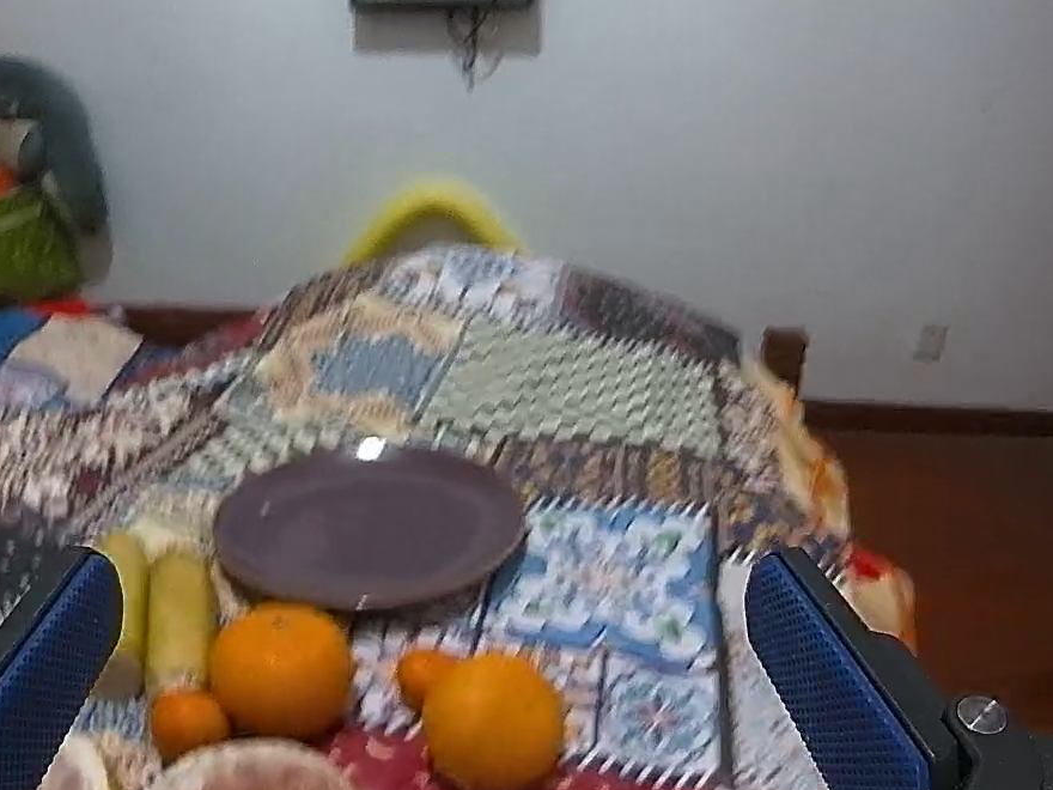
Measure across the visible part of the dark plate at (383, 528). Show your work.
Physical size ≈ 19.0 cm
Edge pixels: (217, 557), (518, 497)
Size in pixels = √((518 - 217)² + (557 - 497)²) = 307 px
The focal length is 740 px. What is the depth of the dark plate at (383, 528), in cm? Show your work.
Depth = focal length × physical size / size in pixels = 740 × 19.0 / 307 = 45.8 cm
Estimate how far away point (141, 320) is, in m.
1.209
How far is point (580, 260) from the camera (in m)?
1.667
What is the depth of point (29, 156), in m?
1.608
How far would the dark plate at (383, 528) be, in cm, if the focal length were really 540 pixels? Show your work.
Depth = focal length × physical size / size in pixels = 540 × 19.0 / 307 = 33.4 cm
